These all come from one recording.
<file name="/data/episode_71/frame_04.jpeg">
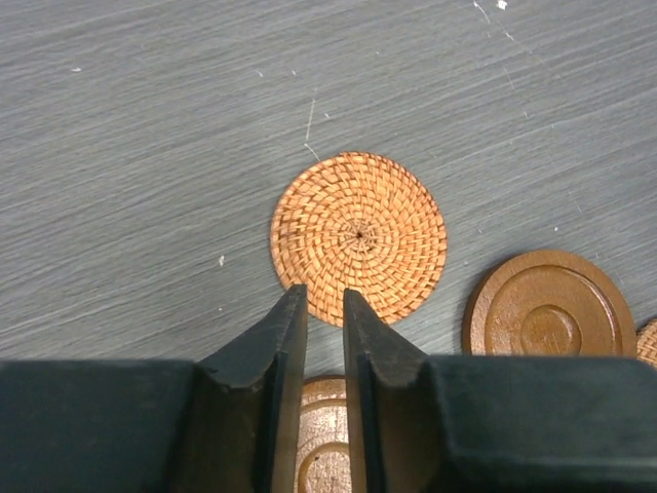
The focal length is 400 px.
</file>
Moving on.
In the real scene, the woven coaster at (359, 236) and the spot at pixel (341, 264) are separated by 0.020 m, point to point.
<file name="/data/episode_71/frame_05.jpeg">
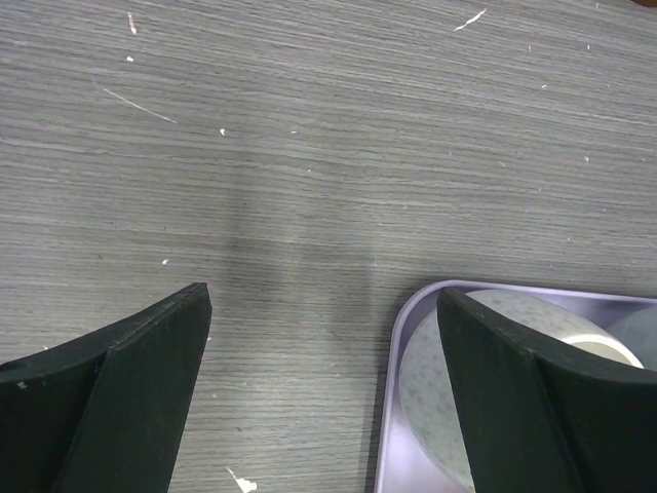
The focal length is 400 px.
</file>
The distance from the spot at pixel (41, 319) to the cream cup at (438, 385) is 0.186 m.
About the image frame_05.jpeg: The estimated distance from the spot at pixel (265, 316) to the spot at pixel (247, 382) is 0.036 m.
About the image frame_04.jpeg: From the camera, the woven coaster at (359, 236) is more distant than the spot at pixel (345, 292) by 0.090 m.
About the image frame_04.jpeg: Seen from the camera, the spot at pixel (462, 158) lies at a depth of 0.262 m.
